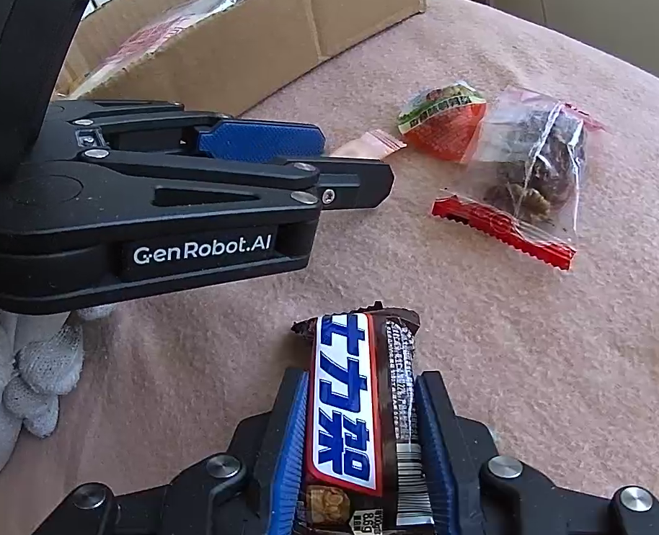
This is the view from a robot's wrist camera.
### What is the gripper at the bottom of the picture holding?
It is holding a snack bar in a brown wrapper between its two jaws.

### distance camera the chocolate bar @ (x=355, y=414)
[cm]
10 cm

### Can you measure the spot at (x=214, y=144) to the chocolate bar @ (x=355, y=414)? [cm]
12 cm

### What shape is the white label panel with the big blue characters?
A tall rectangle

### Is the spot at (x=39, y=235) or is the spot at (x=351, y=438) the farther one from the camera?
the spot at (x=351, y=438)

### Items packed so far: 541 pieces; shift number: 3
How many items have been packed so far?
So far, 541 pieces have been packed.

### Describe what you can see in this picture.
Two black grippers with blue pads are over a pink cloth surface with wrapped snacks on it, beside an open cardboard box and part of a grey-white glove.

